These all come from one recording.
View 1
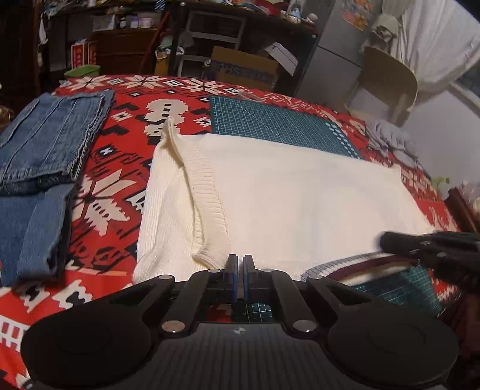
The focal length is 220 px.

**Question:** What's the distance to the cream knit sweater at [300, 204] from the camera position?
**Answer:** Approximately 9.1 in.

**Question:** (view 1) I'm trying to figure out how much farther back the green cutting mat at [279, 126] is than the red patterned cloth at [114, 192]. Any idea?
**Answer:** It's 7.1 in farther away.

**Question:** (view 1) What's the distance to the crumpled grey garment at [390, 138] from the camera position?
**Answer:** I'd estimate 19.0 in.

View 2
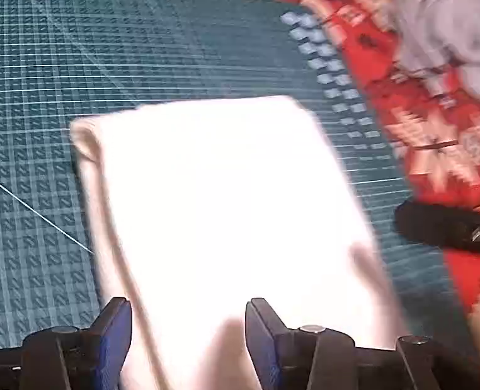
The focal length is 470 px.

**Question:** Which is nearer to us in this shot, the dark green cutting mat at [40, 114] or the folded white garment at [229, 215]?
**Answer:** The folded white garment is closer to the camera.

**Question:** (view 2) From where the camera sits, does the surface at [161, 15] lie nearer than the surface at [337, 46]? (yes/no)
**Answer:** Yes.

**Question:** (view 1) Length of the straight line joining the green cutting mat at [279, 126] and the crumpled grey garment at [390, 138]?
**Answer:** ~14.0 in

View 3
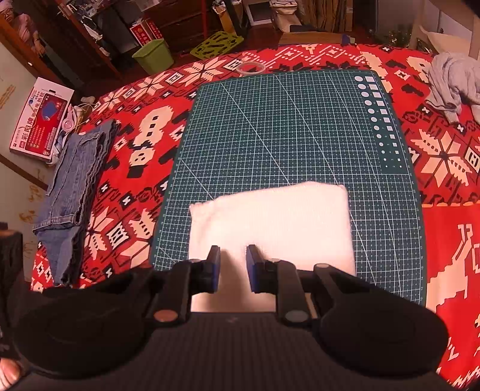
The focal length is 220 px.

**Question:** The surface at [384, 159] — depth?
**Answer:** Maybe 8.1 in.

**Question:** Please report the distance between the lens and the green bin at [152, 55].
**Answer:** Approximately 50.6 in.

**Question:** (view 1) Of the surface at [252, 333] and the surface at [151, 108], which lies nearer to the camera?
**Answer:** The surface at [252, 333] sits closer.

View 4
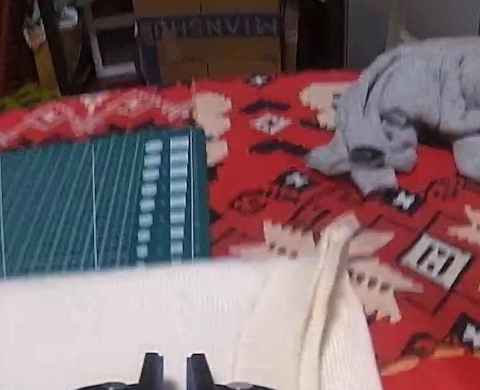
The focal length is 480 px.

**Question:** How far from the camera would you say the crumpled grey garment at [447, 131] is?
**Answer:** The crumpled grey garment at [447, 131] sits about 12.5 in away.

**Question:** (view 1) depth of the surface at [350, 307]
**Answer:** The camera is 2.6 in from the surface at [350, 307].

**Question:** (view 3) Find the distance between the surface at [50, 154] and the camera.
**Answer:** Looks like 42.5 in.

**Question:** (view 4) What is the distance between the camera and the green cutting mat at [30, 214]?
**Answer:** It's 11.4 in away.

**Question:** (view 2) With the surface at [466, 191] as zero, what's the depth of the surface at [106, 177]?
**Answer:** Around -7.0 in, I think.

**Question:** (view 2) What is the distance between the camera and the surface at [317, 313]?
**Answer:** The camera is 8.0 in from the surface at [317, 313].

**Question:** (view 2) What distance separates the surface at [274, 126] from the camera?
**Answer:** Roughly 9.9 in from the viewpoint.

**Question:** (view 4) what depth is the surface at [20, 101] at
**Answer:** That's 59.3 in.

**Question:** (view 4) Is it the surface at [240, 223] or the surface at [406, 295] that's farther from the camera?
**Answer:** It's the surface at [240, 223].

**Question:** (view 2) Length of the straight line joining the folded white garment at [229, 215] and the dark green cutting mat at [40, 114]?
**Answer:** I'd say 5.0 in.

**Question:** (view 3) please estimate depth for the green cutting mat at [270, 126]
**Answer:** That's 10.8 in.

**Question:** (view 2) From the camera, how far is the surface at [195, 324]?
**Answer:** 7.0 in from the camera.

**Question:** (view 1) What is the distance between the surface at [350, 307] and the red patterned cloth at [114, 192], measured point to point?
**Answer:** About 8.4 in, straight-line.

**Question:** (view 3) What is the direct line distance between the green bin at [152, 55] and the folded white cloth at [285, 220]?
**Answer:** Best guess: 63.9 in.

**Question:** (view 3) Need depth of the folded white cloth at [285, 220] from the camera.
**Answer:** Maybe 6.9 in.

